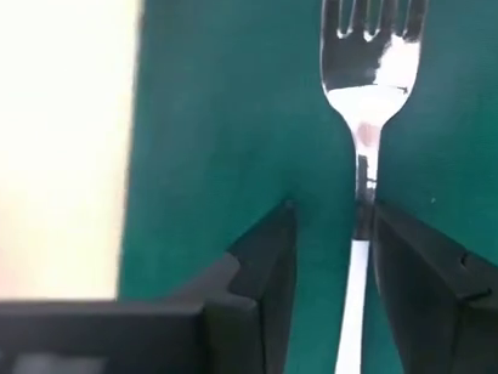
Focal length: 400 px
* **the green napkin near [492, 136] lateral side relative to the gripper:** Right
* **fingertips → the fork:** 1.8 in
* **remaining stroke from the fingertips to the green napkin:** 0.2 in
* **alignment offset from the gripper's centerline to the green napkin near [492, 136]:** Right 1.6 in, up 0.9 in
